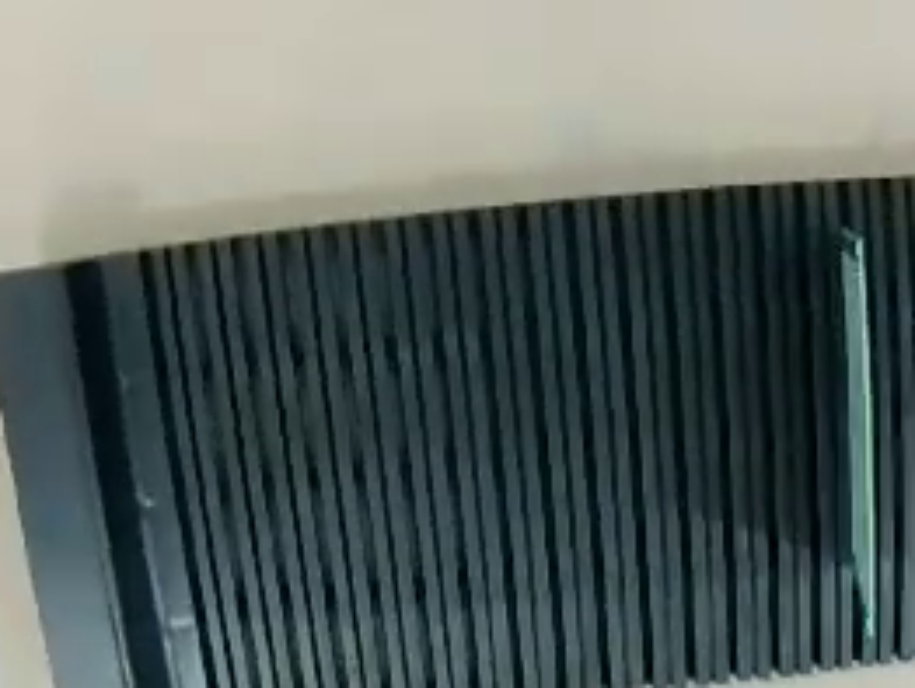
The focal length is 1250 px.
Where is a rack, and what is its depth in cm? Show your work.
Position in the image: (420, 497)
Endpoints: (645, 193), (705, 685)
Size in the image = √((705 - 645)² + (685 - 193)²) = 496 px
True size ≈ 17.7 cm
Depth = focal length · true size / size in the image = 1250 · 17.7 / 496 = 44.6 cm
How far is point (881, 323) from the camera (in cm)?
41.8
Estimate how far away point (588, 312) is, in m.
0.41
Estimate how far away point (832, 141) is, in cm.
42.1
